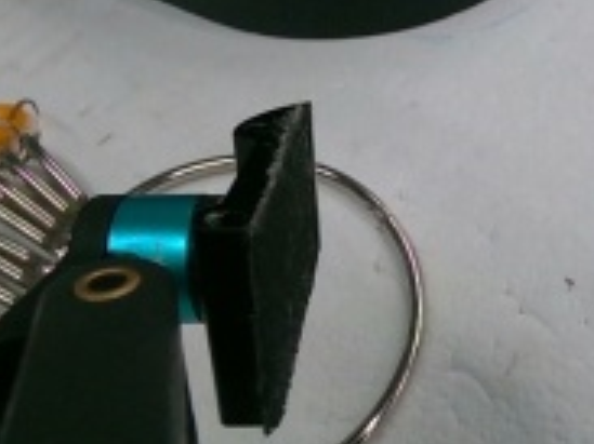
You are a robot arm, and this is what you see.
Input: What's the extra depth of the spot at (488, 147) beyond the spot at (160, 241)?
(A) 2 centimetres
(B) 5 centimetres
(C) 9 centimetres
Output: C
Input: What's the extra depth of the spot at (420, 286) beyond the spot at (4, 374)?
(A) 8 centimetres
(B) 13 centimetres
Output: A
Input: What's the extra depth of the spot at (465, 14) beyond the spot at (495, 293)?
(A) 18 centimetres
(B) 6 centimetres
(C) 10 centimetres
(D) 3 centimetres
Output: B
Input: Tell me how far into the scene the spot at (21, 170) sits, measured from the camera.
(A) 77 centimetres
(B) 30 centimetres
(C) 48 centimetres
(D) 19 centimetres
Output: D
